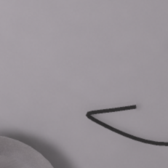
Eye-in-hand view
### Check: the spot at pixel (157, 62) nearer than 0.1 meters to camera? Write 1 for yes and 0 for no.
0

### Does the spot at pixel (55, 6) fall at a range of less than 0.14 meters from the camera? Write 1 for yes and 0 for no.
0

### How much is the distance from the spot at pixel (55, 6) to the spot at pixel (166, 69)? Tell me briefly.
The distance is about 0.133 meters.

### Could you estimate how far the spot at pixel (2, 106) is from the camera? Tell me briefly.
It's 0.363 meters away.

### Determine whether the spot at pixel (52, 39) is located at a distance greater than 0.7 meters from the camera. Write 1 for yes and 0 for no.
0

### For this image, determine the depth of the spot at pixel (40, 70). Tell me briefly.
Approximately 0.345 meters.

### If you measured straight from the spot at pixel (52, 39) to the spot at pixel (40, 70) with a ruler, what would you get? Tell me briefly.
Roughly 0.037 meters in a straight line.

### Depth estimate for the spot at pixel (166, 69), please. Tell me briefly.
That's 0.336 meters.

